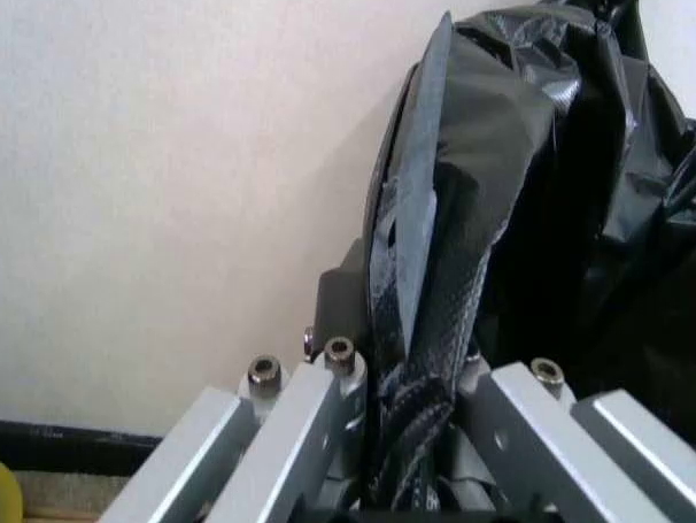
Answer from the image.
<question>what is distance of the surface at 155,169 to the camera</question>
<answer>approximately 0.332 m</answer>
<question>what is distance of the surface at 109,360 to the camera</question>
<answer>approximately 0.396 m</answer>
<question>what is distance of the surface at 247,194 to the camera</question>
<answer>approximately 0.357 m</answer>
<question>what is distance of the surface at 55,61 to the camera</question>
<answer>approximately 0.287 m</answer>
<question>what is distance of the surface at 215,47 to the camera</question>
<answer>approximately 0.306 m</answer>
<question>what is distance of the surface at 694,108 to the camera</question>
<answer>approximately 0.419 m</answer>
